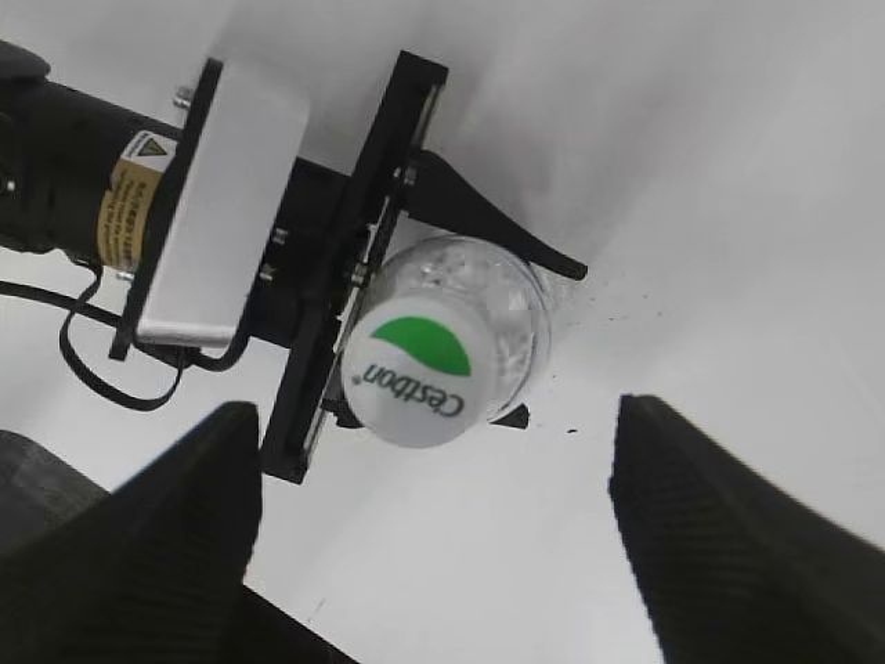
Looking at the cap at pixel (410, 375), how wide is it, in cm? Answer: Around 3.1 cm
